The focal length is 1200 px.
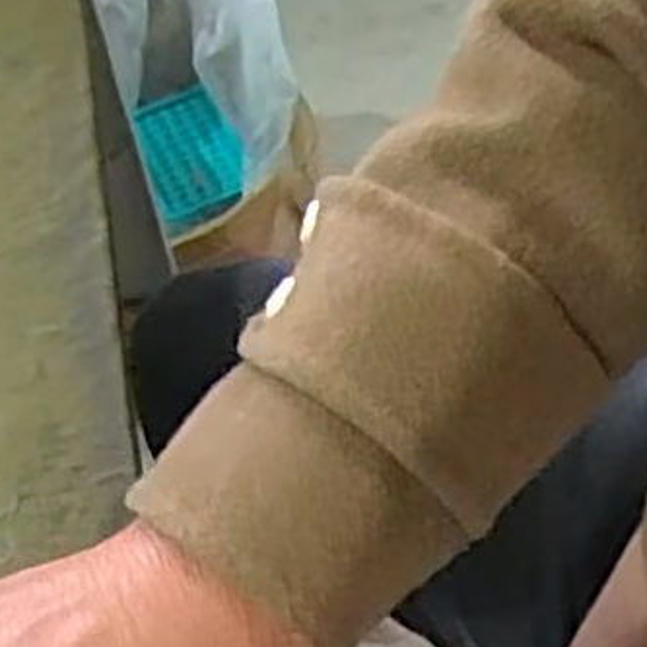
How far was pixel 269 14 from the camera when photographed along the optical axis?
98.4 cm

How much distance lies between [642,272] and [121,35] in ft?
2.869

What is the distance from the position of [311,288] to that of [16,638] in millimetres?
104

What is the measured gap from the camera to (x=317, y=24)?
149.8 centimetres

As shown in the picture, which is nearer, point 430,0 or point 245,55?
point 245,55

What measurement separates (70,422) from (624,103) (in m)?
0.202

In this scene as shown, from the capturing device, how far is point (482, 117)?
11.75 inches

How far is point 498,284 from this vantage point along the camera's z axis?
0.275m

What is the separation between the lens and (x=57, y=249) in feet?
1.407

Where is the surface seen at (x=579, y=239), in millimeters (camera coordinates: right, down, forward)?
(62, -20, 290)

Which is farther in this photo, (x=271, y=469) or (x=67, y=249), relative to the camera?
(x=67, y=249)

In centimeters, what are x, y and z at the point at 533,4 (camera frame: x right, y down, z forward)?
(5.2, -7.9, 30.2)

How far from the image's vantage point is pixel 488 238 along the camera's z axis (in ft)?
0.916

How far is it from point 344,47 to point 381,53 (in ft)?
0.149

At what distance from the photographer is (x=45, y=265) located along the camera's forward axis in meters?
0.425

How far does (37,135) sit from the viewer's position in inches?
18.16

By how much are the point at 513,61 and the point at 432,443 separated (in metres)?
0.098

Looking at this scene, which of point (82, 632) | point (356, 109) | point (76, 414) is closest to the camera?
point (82, 632)

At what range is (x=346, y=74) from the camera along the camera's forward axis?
4.797 ft

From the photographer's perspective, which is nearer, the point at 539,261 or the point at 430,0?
the point at 539,261

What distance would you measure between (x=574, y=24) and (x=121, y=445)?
190mm

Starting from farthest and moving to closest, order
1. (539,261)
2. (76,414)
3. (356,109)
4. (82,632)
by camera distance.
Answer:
(356,109), (76,414), (539,261), (82,632)

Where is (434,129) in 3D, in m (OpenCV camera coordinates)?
(0.028, -0.048, 0.303)
